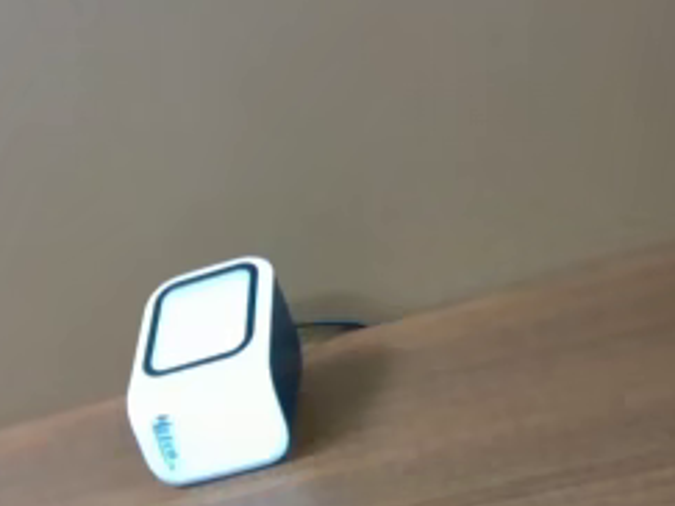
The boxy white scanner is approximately 10.2 cm in width.
